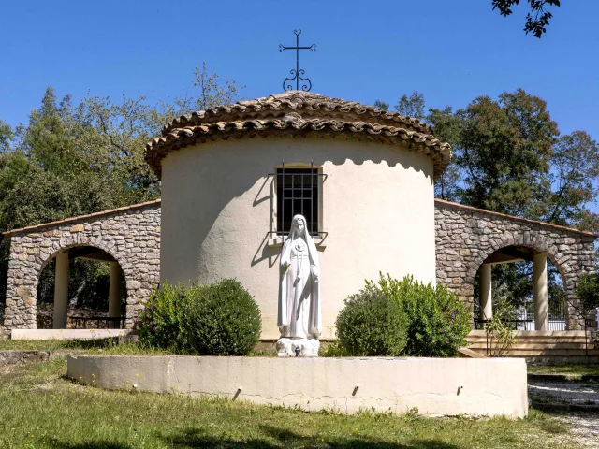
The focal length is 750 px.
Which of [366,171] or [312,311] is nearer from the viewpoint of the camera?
[312,311]

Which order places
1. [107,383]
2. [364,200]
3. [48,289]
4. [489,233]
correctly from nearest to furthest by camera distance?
[107,383]
[364,200]
[489,233]
[48,289]

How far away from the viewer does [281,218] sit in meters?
12.5

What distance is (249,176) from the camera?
12344 millimetres

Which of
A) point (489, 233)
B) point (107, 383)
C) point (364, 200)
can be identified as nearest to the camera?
point (107, 383)

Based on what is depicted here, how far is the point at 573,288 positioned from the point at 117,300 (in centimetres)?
1397

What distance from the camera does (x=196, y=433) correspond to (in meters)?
7.39

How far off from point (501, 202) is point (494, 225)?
9.63 m

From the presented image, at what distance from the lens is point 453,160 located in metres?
33.0

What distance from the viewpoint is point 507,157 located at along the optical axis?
31.2 m

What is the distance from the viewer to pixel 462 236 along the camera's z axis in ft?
69.4

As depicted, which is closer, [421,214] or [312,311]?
[312,311]

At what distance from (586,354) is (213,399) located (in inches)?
494

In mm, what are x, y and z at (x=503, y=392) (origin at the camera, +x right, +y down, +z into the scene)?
(2706, 2233, 9930)

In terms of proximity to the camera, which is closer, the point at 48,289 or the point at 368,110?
the point at 368,110

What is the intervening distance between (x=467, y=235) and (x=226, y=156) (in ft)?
34.8

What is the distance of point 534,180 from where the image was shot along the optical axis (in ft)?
103

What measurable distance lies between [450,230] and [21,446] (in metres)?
16.3

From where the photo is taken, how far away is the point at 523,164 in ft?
102

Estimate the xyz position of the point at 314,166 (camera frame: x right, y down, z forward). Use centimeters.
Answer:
(26, -97, 1235)

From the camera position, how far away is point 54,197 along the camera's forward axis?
1153 inches

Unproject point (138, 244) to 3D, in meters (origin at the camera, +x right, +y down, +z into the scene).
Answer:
(-4.66, 0.58, 21.55)

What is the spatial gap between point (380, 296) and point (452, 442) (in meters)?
3.00
